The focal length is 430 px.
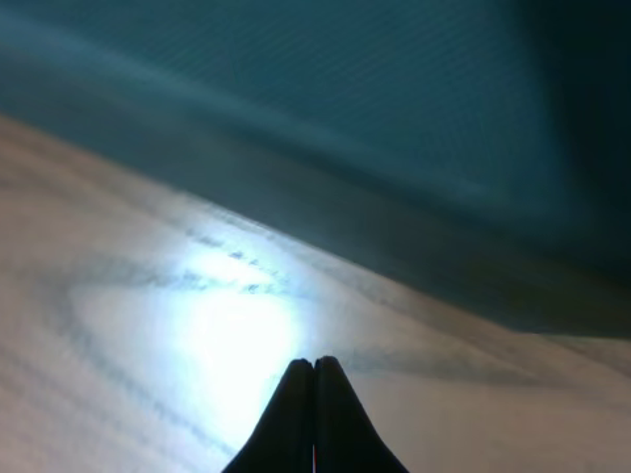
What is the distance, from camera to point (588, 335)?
0.134 meters

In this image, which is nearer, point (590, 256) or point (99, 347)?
point (590, 256)

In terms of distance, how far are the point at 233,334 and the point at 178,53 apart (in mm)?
100

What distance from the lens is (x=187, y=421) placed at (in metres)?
0.169

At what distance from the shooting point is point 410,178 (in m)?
0.135

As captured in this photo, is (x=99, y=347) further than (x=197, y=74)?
Yes

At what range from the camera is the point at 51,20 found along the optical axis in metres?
0.148

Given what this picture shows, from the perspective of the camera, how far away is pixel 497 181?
0.429 ft

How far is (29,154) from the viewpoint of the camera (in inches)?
6.30

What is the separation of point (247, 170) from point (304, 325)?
0.058 m

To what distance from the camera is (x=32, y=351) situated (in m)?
0.178

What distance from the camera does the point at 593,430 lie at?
139mm

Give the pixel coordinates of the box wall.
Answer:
[418,107]

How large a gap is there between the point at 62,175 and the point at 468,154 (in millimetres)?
145

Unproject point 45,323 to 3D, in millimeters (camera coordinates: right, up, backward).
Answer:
(-112, -36, -174)

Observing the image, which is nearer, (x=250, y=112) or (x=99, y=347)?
(x=250, y=112)

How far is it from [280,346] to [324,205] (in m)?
0.054

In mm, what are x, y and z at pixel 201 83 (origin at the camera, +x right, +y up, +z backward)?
(-38, 51, -142)
